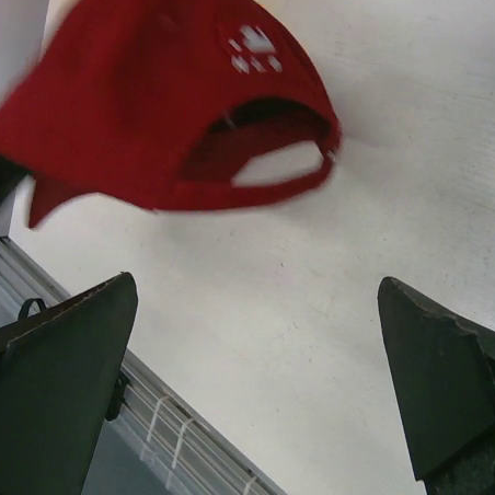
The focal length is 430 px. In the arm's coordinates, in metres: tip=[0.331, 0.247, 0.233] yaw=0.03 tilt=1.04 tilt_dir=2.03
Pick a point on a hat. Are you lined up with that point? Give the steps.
Hat: at (168, 81)
Where the gripper would land if it went straight down: (430, 265)
Gap right in the image ≈ -0.066 m
Gap up in the image ≈ 0.092 m
Image right, in the arm's axes = (cos(yaw), sin(yaw)) = (cos(0.03), sin(0.03)) = (1.000, 0.030)
Image up, in the arm's axes = (-sin(yaw), cos(yaw)) = (-0.030, 1.000)
Move = gap right · image right + gap up · image up = -0.066 · (1.000, 0.030) + 0.092 · (-0.030, 1.000) = (-0.069, 0.090) m
Target = tip + move = (0.331, 0.247) + (-0.069, 0.090) = (0.262, 0.337) m
Distance to move = √((-0.069)² + 0.090²) = 0.113 m
Lined up (within 0.02 m)? 0.113 ≥ 0.02, so no
